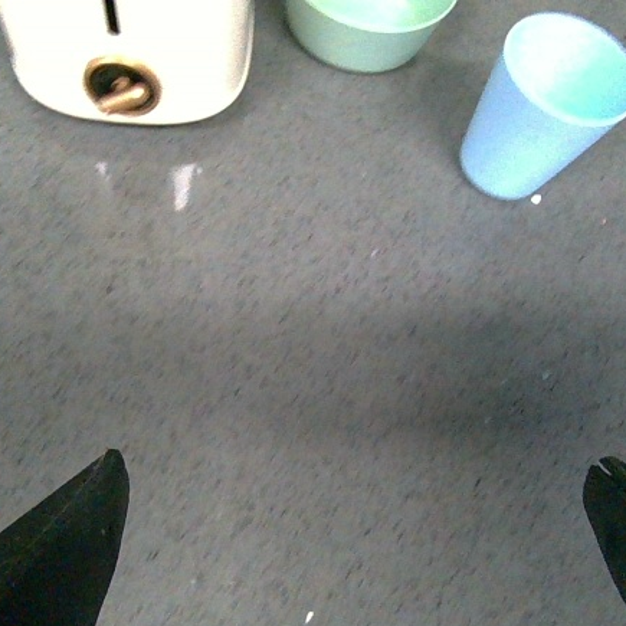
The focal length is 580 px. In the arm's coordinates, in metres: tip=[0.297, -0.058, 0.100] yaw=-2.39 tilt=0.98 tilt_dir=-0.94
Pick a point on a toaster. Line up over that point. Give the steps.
Toaster: at (110, 61)
Spot straight below the gripper: (242, 567)
Offset right in the picture ≈ -0.083 m
Offset up in the picture ≈ 0.219 m
Picture right, in the arm's axes = (cos(yaw), sin(yaw)) = (cos(-2.39), sin(-2.39)) = (-0.731, -0.683)
Picture up, in the arm's axes = (-sin(yaw), cos(yaw)) = (0.683, -0.731)
Move = offset right × picture right + offset up × picture up = -0.083 × (-0.731, -0.683) + 0.219 × (0.683, -0.731) = (0.210, -0.103) m
New position = tip + move = (0.297, -0.058) + (0.210, -0.103) = (0.507, -0.161) m
Length of the move = √(0.210² + (-0.103)²) = 0.234 m
Lined up before moving (within 0.02 m)? 0.234 ≥ 0.02, so no
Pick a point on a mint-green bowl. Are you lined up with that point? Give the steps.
Mint-green bowl: at (353, 35)
Spot straight below the gripper: (242, 567)
Offset right in the picture ≈ 0.045 m
Offset up in the picture ≈ 0.297 m
Picture right, in the arm's axes = (cos(yaw), sin(yaw)) = (cos(-2.39), sin(-2.39)) = (-0.731, -0.683)
Picture up, in the arm's axes = (-sin(yaw), cos(yaw)) = (0.683, -0.731)
Move = offset right × picture right + offset up × picture up = 0.045 × (-0.731, -0.683) + 0.297 × (0.683, -0.731) = (0.170, -0.248) m
New position = tip + move = (0.297, -0.058) + (0.170, -0.248) = (0.467, -0.306) m
Length of the move = √(0.170² + (-0.248)²) = 0.301 m
Lined up (within 0.02 m)? 0.301 ≥ 0.02, so no
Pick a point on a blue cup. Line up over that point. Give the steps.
Blue cup: at (564, 79)
Spot straight below the gripper: (242, 567)
Offset right in the picture ≈ 0.166 m
Offset up in the picture ≈ 0.266 m
Picture right, in the arm's axes = (cos(yaw), sin(yaw)) = (cos(-2.39), sin(-2.39)) = (-0.731, -0.683)
Picture up, in the arm's axes = (-sin(yaw), cos(yaw)) = (0.683, -0.731)
Move = offset right × picture right + offset up × picture up = 0.166 × (-0.731, -0.683) + 0.266 × (0.683, -0.731) = (0.060, -0.308) m
New position = tip + move = (0.297, -0.058) + (0.060, -0.308) = (0.357, -0.366) m
Length of the move = √(0.060² + (-0.308)²) = 0.314 m
Lined up before moving (within 0.02 m)? 0.314 ≥ 0.02, so no
